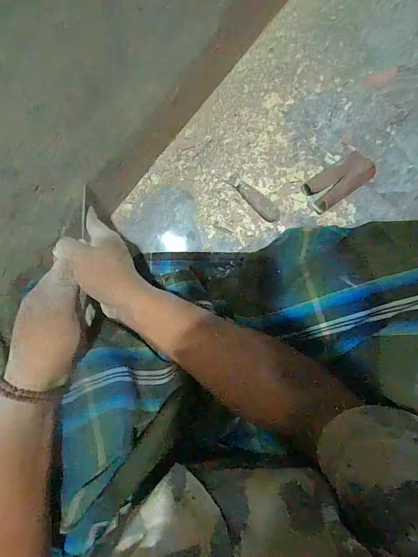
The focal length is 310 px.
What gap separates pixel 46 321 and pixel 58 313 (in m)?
0.013

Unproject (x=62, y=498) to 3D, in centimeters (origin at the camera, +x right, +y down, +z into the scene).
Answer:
(-14.9, 22.2, 31.9)

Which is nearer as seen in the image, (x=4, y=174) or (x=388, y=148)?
(x=4, y=174)

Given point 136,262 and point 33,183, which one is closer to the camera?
point 33,183

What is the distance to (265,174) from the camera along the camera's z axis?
1.687 feet

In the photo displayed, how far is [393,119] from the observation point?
1.669ft

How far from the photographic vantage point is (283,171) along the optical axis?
1.687ft

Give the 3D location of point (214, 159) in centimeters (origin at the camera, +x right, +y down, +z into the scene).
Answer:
(1.0, -19.8, 51.2)

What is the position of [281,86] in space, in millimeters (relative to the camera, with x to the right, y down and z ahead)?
(122, -325, 518)

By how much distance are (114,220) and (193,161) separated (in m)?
0.164

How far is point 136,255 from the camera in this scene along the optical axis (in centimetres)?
51.5

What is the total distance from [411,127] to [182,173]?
1.235 feet

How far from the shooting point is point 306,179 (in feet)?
1.664

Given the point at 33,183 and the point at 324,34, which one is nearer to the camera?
the point at 33,183

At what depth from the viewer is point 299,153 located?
1.689 ft

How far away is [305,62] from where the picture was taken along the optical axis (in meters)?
0.517

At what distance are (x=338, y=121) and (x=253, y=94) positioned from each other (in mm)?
148

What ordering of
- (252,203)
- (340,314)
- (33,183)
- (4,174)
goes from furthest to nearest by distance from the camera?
(252,203), (340,314), (33,183), (4,174)

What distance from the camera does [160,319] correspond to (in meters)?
0.348

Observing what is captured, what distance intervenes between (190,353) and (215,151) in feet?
1.119

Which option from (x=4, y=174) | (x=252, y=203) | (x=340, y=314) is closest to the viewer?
(x=4, y=174)

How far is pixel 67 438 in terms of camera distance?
0.332m

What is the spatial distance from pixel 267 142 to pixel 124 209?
264mm
